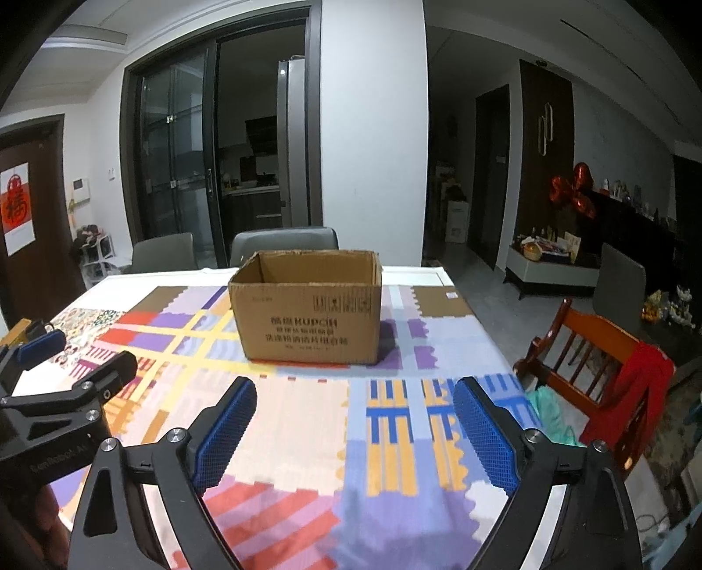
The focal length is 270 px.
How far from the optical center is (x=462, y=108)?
2.89m

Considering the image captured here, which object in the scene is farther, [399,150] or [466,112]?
[466,112]

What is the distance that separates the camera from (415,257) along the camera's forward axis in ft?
5.32

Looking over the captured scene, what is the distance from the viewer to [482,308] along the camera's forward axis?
201.6 cm

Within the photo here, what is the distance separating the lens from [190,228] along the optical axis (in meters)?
1.66

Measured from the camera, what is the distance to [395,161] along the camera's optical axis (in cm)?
134.1

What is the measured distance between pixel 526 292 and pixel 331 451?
8.229ft

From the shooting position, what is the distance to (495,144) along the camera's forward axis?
2415 mm

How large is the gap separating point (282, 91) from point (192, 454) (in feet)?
6.41

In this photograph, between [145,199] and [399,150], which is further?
[145,199]

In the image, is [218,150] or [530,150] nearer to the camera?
[218,150]

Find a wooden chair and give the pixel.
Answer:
(589, 347)

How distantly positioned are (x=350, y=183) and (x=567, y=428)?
1459 mm

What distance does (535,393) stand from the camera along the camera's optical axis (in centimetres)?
46.8

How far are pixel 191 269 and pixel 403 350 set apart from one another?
902 mm

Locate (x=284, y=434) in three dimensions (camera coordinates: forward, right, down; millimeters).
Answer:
(324, -95, 178)

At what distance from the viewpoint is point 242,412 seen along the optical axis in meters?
0.09

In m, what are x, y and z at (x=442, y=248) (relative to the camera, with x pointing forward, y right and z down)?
(3.318, 1.124, -0.690)
